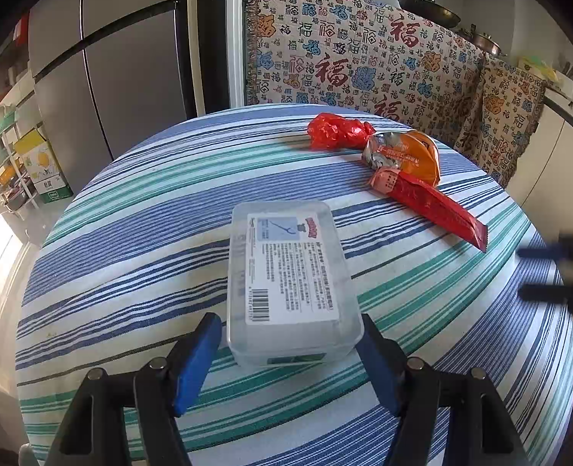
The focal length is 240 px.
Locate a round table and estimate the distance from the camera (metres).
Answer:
(145, 233), 0.164 metres

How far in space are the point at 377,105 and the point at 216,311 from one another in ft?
3.016

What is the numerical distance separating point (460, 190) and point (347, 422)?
0.981ft

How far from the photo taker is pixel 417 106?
2.420ft

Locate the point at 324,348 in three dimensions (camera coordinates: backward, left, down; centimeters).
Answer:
(-9.1, -1.7, 5.0)

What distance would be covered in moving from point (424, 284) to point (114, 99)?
106.2cm

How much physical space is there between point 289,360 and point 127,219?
17.8 centimetres

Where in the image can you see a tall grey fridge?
(111, 77)

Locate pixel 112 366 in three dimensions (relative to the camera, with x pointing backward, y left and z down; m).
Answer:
(-0.094, 0.105, 0.077)

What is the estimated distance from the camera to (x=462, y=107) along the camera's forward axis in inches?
27.34

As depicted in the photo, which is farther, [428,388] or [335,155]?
[335,155]

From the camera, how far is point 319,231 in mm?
133

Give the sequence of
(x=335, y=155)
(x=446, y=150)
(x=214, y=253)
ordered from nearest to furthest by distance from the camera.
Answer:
(x=214, y=253), (x=335, y=155), (x=446, y=150)

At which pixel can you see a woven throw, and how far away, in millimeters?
(351,65), 643 millimeters

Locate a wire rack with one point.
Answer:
(7,149)

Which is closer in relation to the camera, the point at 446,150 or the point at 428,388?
the point at 428,388

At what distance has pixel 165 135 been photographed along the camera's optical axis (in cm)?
29.3

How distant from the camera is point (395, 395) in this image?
58 millimetres

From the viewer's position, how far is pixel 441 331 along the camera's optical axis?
0.122 metres

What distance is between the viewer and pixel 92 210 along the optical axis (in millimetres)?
183

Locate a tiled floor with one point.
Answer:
[7, 226]

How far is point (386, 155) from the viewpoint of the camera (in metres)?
0.220
